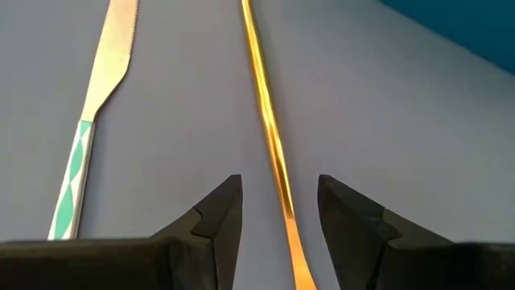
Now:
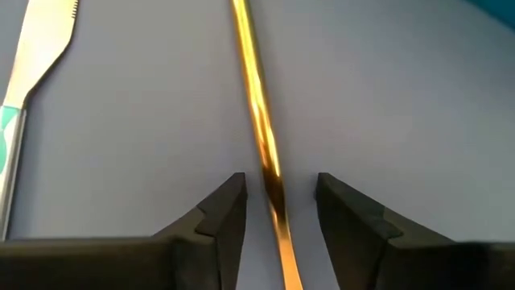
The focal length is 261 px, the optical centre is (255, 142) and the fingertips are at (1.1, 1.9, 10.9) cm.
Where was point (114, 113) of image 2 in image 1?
[160, 126]
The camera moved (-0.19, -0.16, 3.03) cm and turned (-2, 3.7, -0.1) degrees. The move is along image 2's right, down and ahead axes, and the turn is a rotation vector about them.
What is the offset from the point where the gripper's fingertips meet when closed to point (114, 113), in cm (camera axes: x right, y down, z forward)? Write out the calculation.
Match in image 1: (160, 126)
Lens distortion: small
Without the rotation = (160, 126) rotated by (2, -3.7, 0.1) degrees = (140, 116)
Disparity in x = 140 - 114 = 26 px
Pixels from centre = 140 - 255 = -115 px
Depth = (focal length × move right - pixels from centre × move ahead) / disparity = (261 × (-0.19) - (-115) × 3.03) / 26 = (-49.59 - (-348.45)) / 26 = 298.86 / 26 = 11.5 cm
Right of the camera = (x - centre x) × depth / focal length = (114 - 255) × 11.5 / 261 = -6.2 cm
Down from the camera = (y - centre y) × depth / focal length = (113 - 142) × 11.5 / 261 = -1.3 cm
Offset = (right, down, depth) - fingertips = (-6.2, -1.3, 11.5) - (1.1, 1.9, 10.9) = (-7.3, -3.2, 0.6) cm
Is that point where the fingertips would close? no
